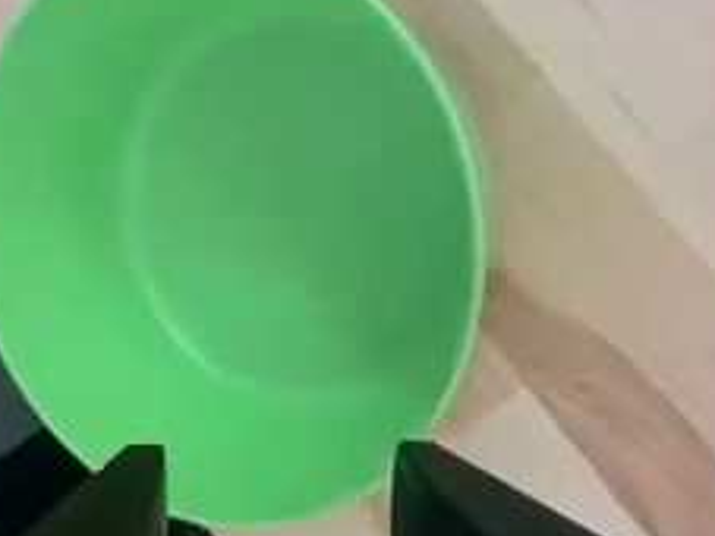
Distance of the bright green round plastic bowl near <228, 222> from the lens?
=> About 0.247m
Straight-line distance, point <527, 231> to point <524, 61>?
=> About 0.034m
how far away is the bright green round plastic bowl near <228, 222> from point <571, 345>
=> About 0.084m
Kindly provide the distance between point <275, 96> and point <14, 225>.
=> About 0.067m
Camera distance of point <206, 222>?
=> About 0.249m
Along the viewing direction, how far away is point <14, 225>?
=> About 0.230m
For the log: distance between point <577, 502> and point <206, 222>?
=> About 0.106m
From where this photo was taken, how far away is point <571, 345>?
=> About 0.221m
